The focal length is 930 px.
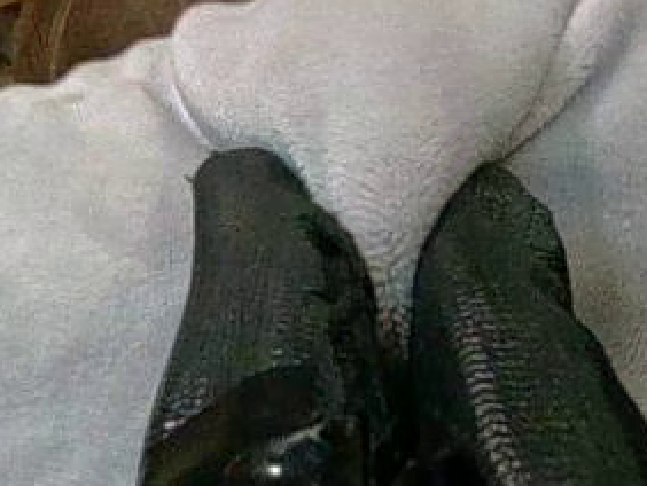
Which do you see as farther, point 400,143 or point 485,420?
point 400,143

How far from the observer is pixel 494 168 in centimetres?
8.7

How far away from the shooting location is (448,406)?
66 millimetres

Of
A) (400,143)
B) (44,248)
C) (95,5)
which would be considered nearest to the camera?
(400,143)

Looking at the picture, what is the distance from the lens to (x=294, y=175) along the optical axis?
0.085 metres

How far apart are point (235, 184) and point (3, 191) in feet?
0.156

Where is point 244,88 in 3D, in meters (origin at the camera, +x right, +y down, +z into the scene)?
(-0.009, -0.017, 0.099)

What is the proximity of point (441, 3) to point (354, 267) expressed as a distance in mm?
42

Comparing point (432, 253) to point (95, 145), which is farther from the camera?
point (95, 145)

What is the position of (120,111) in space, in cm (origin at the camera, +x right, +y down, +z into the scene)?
(-2.7, -1.7, 12.1)

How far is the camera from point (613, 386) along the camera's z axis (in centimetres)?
6.6

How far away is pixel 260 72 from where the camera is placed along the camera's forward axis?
99 millimetres

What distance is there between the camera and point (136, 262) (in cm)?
10.9

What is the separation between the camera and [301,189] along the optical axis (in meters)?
0.082

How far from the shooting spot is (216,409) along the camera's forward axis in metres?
0.062

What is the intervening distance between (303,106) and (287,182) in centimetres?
1.1

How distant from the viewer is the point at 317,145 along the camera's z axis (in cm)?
8.6

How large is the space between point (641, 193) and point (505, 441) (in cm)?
4.9

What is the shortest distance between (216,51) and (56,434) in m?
0.047

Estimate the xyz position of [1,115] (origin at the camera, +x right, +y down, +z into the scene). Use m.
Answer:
(-0.044, -0.017, 0.124)

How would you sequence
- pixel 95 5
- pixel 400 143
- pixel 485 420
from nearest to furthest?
pixel 485 420, pixel 400 143, pixel 95 5
